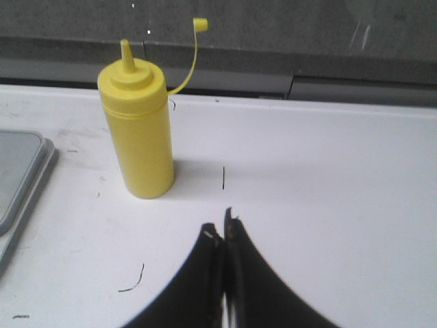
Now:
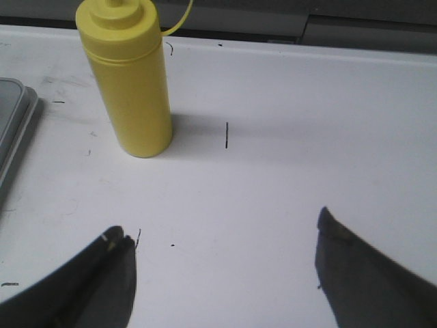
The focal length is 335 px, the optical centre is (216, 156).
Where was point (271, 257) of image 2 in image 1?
hidden
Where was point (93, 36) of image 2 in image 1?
[112, 95]
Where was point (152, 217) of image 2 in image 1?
[154, 254]
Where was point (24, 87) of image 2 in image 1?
[43, 139]
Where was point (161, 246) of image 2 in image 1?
[162, 281]
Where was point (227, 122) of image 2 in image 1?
[223, 166]
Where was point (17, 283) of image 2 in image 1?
[28, 316]
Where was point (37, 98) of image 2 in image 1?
[54, 148]
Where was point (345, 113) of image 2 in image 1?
[329, 159]
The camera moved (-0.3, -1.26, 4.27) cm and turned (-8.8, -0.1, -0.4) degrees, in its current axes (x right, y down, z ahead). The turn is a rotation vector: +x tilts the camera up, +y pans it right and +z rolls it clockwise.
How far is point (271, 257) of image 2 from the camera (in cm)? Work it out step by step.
Same point in image 1: hidden, so can't triangulate
Depth ≈ 32.8 cm
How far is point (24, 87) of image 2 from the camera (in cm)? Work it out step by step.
Same point in image 1: (43, 139)
Lens distortion: small
Corrected for the turn = (43, 139) rotated by (8.8, 0.1, 0.4) degrees = (41, 85)
Shift in x = 41 - 24 = 17 px
Pixels from centre = 41 - 216 = -175 px
Depth = (focal length · move right - pixels from centre · move ahead) / shift = (335 · (-0.3) - (-175) · 4.27) / 17 = (-100.5 - (-747.25)) / 17 = 646.75 / 17 = 38.0 cm
